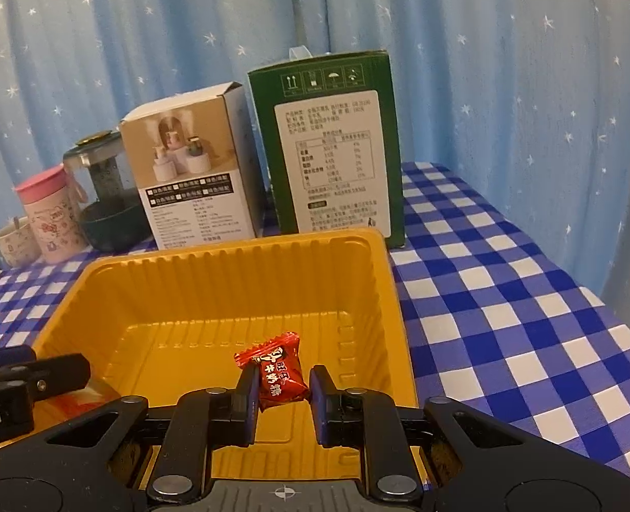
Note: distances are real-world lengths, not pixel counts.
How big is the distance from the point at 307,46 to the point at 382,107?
34.9 cm

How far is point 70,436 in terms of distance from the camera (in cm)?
6.4

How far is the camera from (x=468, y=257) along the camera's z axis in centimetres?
37.0

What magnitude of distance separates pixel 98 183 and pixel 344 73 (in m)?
0.381

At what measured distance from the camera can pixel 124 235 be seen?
493 millimetres

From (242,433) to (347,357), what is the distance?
0.204 m

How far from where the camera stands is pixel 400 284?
349mm

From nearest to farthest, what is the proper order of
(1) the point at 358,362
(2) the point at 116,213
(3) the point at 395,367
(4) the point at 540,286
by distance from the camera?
(3) the point at 395,367 → (1) the point at 358,362 → (4) the point at 540,286 → (2) the point at 116,213

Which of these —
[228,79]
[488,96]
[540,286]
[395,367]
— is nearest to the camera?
[395,367]

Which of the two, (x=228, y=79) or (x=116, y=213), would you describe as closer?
(x=116, y=213)

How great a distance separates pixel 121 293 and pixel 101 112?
57.8 cm

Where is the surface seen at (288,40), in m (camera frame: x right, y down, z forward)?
(-0.035, -0.348, 0.545)

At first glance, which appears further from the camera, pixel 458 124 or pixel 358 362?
pixel 458 124

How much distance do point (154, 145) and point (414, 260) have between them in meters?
0.315

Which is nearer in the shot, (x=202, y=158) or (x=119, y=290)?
(x=119, y=290)

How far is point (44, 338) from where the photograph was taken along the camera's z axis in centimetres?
24.2

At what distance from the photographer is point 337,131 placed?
0.334m

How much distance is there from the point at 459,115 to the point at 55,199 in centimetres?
68.3

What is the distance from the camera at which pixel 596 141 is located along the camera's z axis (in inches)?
22.54

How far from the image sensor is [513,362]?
25.4 cm

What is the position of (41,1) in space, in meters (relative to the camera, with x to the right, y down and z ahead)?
(-0.590, -0.592, 0.546)

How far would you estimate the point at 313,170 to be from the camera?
1.150ft

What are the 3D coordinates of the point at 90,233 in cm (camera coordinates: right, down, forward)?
(-32.2, -3.8, 48.4)
